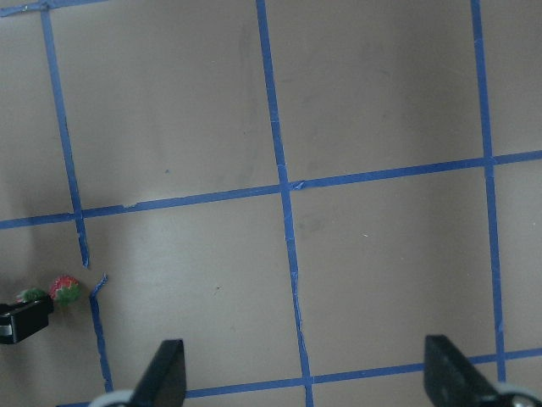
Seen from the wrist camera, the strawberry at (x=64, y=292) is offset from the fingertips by 9.7 inches left.
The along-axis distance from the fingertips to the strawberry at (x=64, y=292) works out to 10.6 inches.
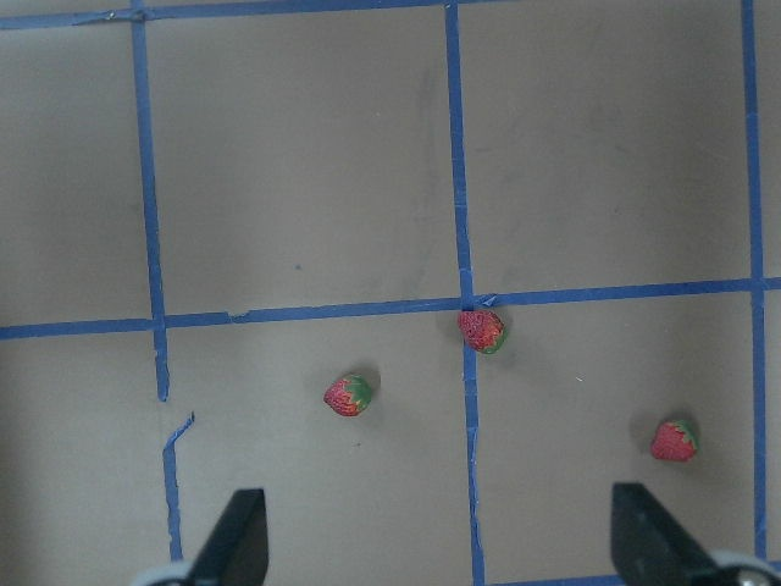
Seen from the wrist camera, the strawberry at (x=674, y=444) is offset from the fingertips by 7.9 inches right.
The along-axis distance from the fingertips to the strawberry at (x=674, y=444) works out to 10.6 inches.
